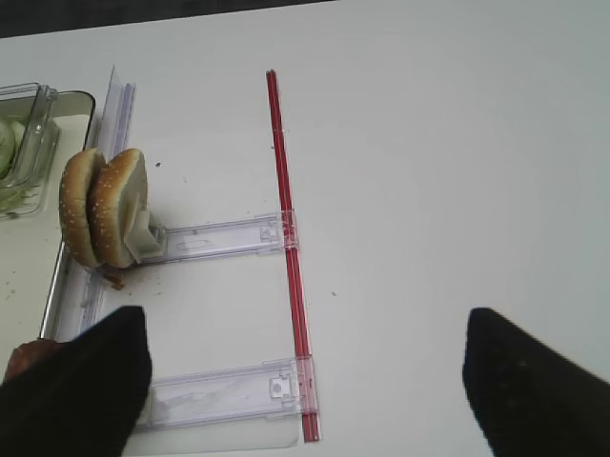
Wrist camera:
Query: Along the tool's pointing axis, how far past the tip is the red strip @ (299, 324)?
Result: 20.1 centimeters.
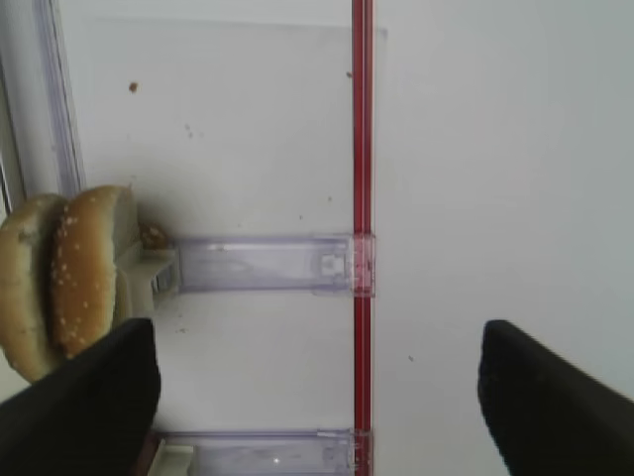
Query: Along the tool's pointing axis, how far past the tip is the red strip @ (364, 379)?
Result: 14.6 centimeters.
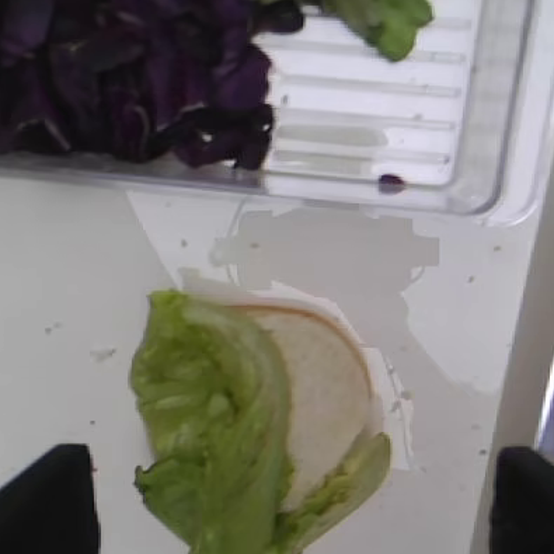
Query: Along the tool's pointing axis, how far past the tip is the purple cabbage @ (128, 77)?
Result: 14.7 centimeters.
